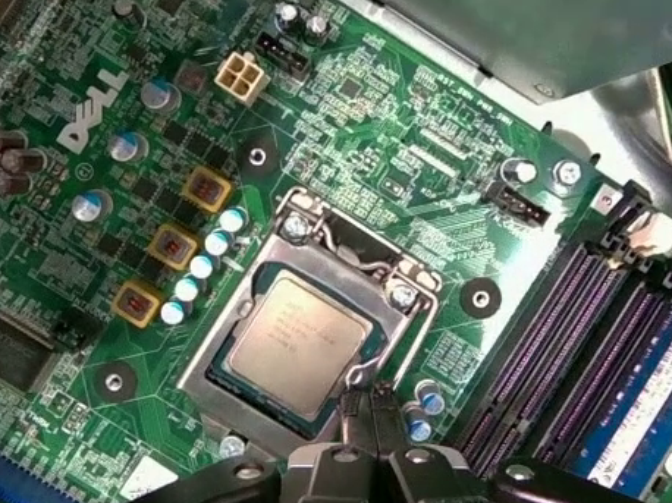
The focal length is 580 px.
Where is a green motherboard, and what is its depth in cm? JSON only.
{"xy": [369, 126], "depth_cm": 16.6}
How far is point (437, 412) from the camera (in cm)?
16.3
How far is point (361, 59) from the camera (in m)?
0.166
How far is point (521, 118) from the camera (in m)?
0.177
